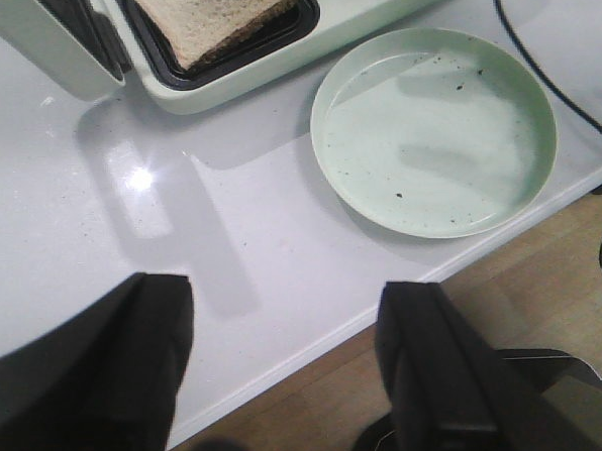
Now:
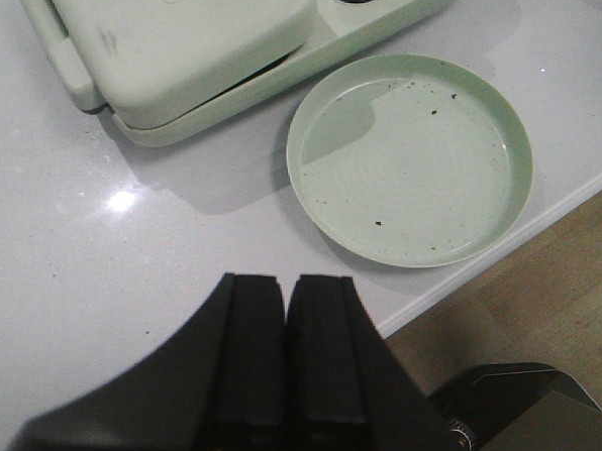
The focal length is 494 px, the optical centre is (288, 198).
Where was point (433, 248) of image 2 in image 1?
[453, 221]
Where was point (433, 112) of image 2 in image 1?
[459, 87]
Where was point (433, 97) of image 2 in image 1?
[459, 72]
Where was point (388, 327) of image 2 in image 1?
hidden
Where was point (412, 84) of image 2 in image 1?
[438, 59]
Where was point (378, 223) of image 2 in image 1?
[399, 195]
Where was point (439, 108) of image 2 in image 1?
[465, 84]
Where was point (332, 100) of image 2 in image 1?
[358, 73]
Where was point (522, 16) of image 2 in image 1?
out of view
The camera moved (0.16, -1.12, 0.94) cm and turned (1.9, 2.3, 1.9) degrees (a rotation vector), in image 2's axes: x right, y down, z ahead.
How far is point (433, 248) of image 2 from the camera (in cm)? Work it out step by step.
Match in image 1: (453, 221)
Lens distortion: small
With the camera's turn undone = (453, 221) rotated by (-1.9, -2.3, -1.9) degrees = (432, 232)
Shift in y = 232 - 248 = -16 px
Pixels from centre = 232 - 198 = 34 px
Depth = (focal length * move down - pixels from centre * move ahead) / shift = (494 * (-1.12) - 34 * 0.94) / (-16) = (-553.28 - 31.96) / (-16) = -585.24 / (-16) = 36.6 cm
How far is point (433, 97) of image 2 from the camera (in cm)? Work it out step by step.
Match in image 1: (459, 72)
Lens distortion: small
With the camera's turn undone = (459, 72) rotated by (-1.9, -2.3, -1.9) degrees = (432, 86)
Shift in y = 86 - 97 = -11 px
Pixels from centre = 86 - 198 = -112 px
Depth = (focal length * move down - pixels from centre * move ahead) / shift = (494 * (-1.12) - (-112) * 0.94) / (-11) = (-553.28 - (-105.28)) / (-11) = -448 / (-11) = 40.7 cm
